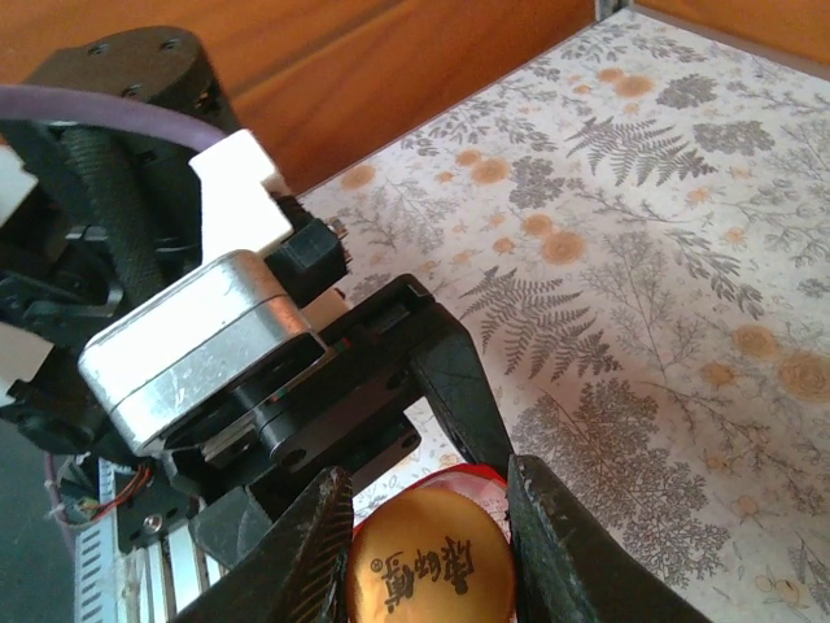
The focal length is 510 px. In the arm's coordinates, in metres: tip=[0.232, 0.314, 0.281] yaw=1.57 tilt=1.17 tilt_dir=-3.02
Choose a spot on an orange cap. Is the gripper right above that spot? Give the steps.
Orange cap: pixel (428, 571)
Where the gripper would land: (427, 485)
Gap right in the picture ≈ 0.002 m
Gap up in the picture ≈ -0.016 m
Picture right, in the arm's axes = (cos(yaw), sin(yaw)) = (cos(1.57), sin(1.57)) = (0.001, 1.000)
Picture up, in the arm's axes = (-sin(yaw), cos(yaw)) = (-1.000, 0.001)
Move = gap right · picture right + gap up · picture up = 0.002 · (0.001, 1.000) + (-0.016) · (-1.000, 0.001) = (0.016, 0.002) m
Goal = tip + move = (0.232, 0.314) + (0.016, 0.002) = (0.248, 0.316) m
Distance to move = √(0.016² + 0.002²) = 0.016 m
Lined up (within 0.02 m)? 0.016 < 0.02, so yes
